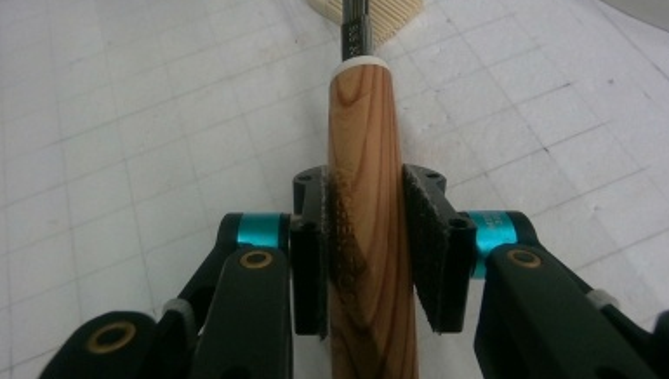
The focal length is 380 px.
Operator: Report the depth value at pixel 351,145. [mm] Roughly is fine. Answer in JSON.
Robot: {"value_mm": 87}
Operator: How far is pixel 504,369 from where the picture was taken (mm)? Roughly is fine. Answer in JSON.
Robot: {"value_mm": 64}
Operator: Out of pixel 77,112 and pixel 127,268, which is closer in? Answer in JSON.
Robot: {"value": "pixel 127,268"}
Operator: From this vantage point, how far off is pixel 463,166 (mm)? Roughly is fine. Answer in JSON.
Robot: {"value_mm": 133}
Operator: How far away from the viewer does pixel 400,87 sit (mm)? Roughly is fine. Answer in JSON.
Robot: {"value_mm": 147}
Operator: the depth at pixel 440,298 (mm)? Roughly is fine. Answer in JSON.
Robot: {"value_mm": 72}
Operator: What is the direct line distance between pixel 351,145 and pixel 127,268 (mm)? Roughly is fine. Answer in JSON.
Robot: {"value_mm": 93}
Operator: what's the real distance pixel 400,87 to pixel 463,166
[mm] Roughly is fine. Answer in JSON.
Robot: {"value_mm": 39}
